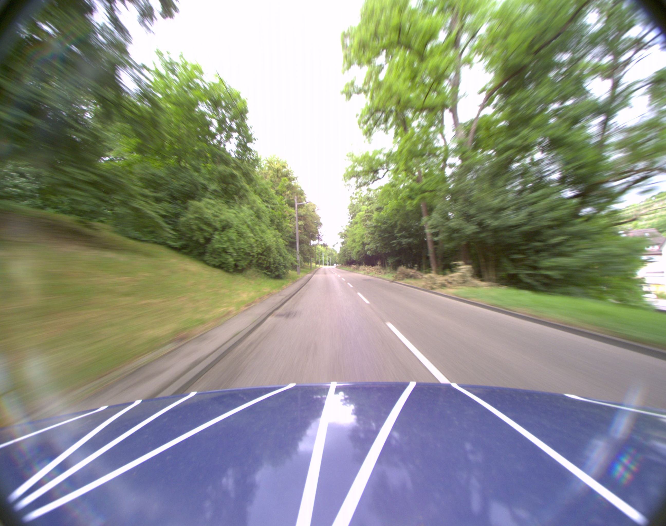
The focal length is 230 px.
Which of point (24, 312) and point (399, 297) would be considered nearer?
point (24, 312)

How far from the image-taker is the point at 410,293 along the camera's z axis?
12.1 metres

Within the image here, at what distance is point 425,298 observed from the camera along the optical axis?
10350 mm

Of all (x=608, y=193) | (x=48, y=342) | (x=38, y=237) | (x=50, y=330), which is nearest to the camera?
(x=48, y=342)

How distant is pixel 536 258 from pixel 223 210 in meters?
16.5

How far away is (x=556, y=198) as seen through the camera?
980 cm

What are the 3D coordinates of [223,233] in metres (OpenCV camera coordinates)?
(-6.60, -1.92, 13.88)

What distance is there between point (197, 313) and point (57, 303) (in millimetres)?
2610

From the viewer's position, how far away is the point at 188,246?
46.2 feet

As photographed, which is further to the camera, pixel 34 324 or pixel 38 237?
pixel 38 237

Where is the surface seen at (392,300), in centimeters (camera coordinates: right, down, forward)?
(249, 148, 992)

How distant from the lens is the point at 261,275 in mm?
15902

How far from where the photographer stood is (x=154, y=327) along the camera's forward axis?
16.8ft

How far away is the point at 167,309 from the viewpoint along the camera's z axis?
20.4 ft

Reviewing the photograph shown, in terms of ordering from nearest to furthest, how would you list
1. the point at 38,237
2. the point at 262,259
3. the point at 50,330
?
the point at 50,330 < the point at 38,237 < the point at 262,259

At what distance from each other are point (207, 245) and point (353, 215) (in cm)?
3036

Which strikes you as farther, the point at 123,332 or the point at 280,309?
the point at 280,309

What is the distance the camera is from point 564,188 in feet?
32.2

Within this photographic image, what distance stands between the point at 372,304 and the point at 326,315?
2.27 meters

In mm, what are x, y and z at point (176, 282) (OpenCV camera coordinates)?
(-5893, 621, 8724)

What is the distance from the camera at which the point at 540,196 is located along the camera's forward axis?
33.5 feet

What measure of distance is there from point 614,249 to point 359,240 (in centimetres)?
2707

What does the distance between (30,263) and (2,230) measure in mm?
3217
